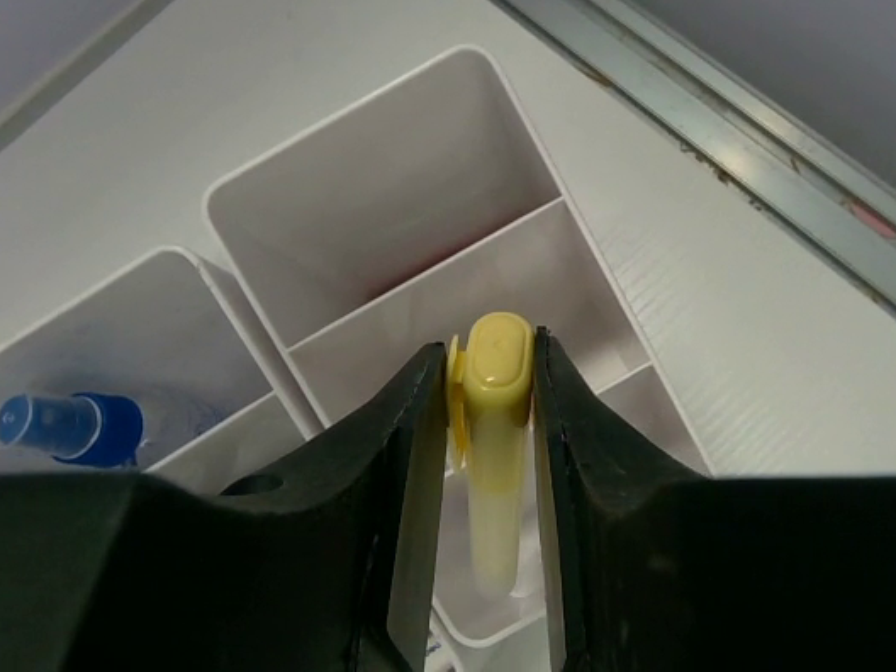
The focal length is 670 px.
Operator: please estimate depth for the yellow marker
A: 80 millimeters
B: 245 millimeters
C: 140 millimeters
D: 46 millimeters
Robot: C
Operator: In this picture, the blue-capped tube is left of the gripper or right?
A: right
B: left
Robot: B
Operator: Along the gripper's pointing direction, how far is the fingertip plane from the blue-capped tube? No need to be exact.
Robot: 9 millimeters
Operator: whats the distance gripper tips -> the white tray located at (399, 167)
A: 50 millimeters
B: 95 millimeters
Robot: B
